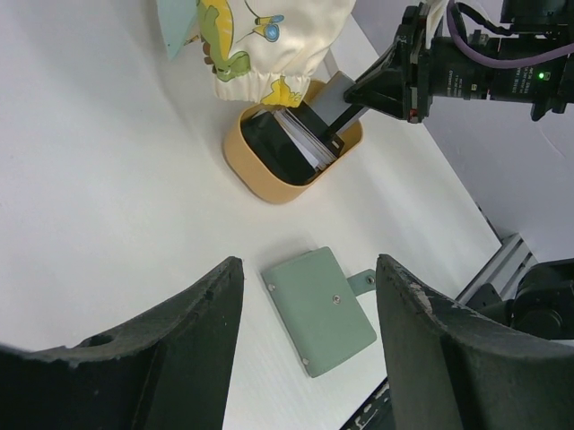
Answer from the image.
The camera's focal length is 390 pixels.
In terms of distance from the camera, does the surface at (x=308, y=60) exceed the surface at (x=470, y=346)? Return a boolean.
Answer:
True
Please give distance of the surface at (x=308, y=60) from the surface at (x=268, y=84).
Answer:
Around 34 millimeters.
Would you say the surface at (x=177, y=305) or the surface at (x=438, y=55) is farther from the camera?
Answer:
The surface at (x=438, y=55).
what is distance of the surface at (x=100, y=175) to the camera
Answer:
Around 326 millimeters.
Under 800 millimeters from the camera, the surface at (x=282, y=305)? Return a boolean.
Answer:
True
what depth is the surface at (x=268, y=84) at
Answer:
Around 284 millimeters.
